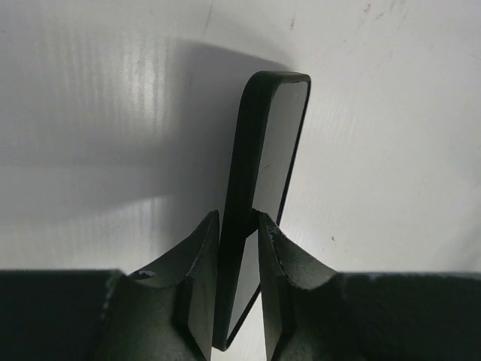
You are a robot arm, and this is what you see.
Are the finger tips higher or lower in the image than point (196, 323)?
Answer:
Higher.
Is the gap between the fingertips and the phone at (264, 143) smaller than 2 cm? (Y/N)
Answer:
N.
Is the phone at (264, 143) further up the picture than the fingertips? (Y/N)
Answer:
Y.
